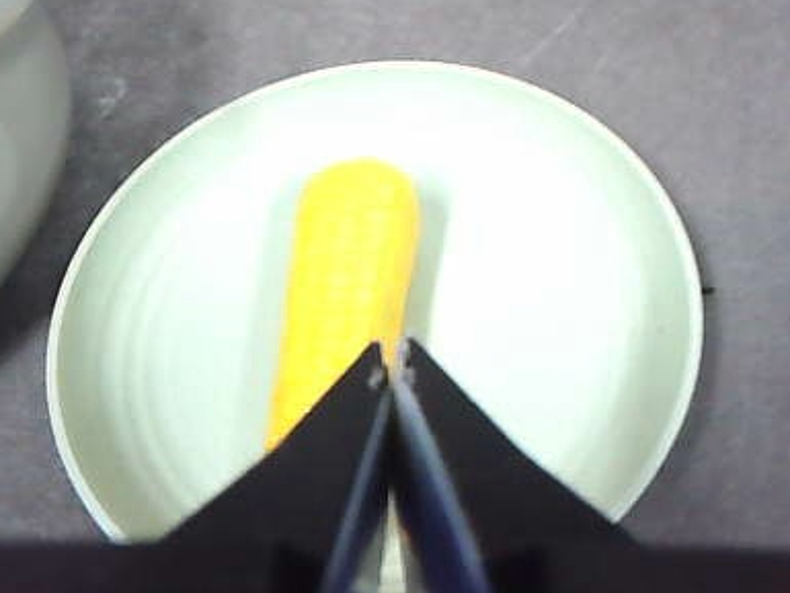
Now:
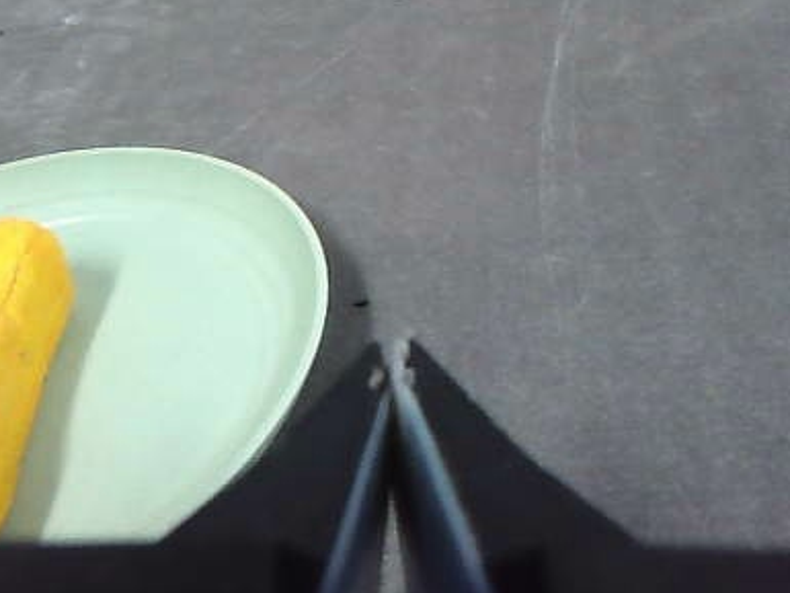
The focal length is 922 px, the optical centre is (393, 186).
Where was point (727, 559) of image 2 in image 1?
on the gripper
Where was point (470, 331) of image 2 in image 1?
out of view
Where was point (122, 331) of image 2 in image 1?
[463, 279]
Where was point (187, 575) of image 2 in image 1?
on the gripper
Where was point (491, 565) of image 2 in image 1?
on the gripper
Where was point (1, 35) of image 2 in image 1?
out of view
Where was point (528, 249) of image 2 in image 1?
out of view
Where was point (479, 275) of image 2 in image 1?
out of view
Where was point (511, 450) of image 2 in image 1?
on the gripper
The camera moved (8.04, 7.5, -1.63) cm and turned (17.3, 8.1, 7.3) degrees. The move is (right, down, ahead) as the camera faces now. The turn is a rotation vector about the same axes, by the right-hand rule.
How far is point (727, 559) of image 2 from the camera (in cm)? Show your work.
In image 1: it moves with the camera, so can't triangulate
Depth ≈ 5.8 cm
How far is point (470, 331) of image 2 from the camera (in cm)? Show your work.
In image 1: out of view, so can't triangulate
Depth ≈ 29.4 cm
